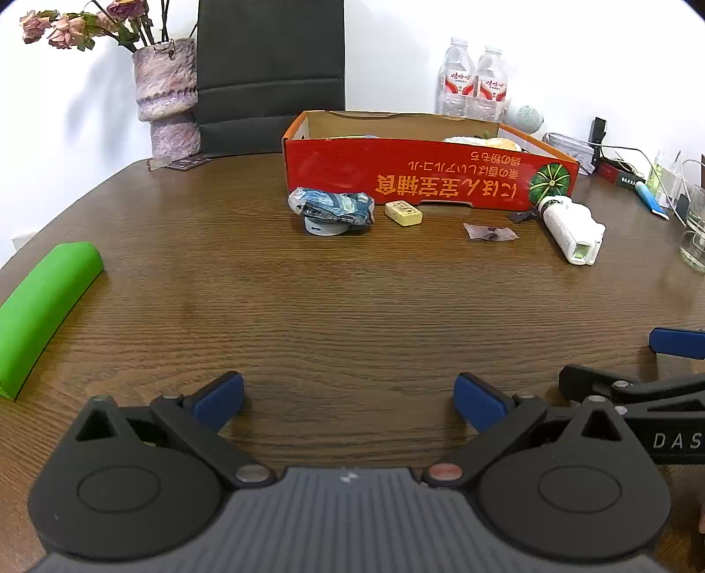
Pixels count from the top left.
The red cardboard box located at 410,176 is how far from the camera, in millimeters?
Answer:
It's 299 millimeters away.
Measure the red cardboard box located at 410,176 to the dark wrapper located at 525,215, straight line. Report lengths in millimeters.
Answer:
About 130 millimeters apart.
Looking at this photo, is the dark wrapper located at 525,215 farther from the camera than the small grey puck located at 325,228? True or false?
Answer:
True
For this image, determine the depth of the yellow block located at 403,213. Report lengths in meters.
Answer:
It's about 0.282 meters away.
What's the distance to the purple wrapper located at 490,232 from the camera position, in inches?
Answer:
It's roughly 11.2 inches from the lens.
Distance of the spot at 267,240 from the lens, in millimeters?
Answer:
Depth: 266 millimeters.
